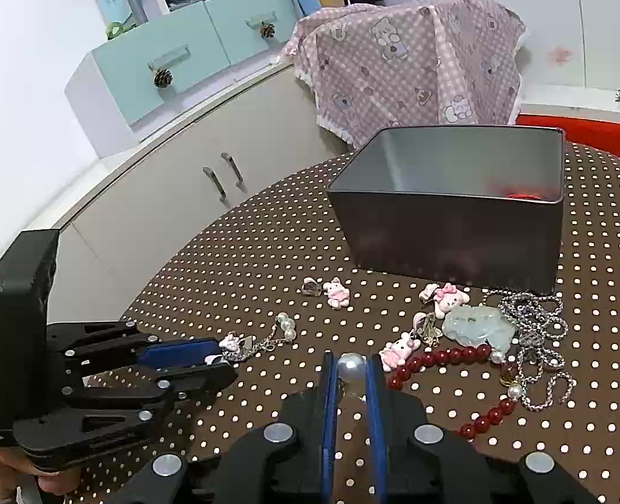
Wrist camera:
Estimate the distance between the camera and the surface at [380, 416].
8.0 cm.
If you measured from the camera, how much farther would the surface at [84, 39] be than the surface at [436, 267]?
68.2 cm.
Distance, the surface at [422, 175] to the surface at [84, 39]?
127.3 cm.
